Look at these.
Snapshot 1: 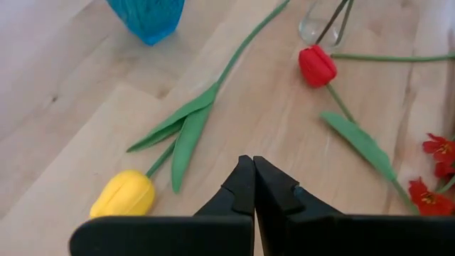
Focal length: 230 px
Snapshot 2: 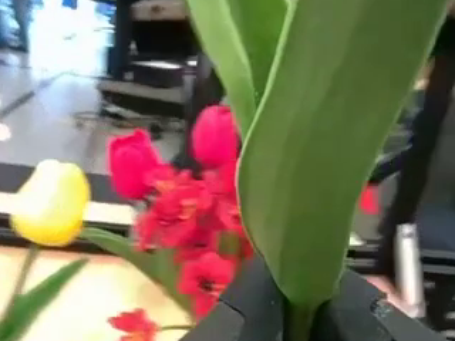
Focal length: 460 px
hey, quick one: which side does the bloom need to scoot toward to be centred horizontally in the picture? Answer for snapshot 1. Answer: Left.
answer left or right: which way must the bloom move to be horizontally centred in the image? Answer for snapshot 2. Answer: Right.
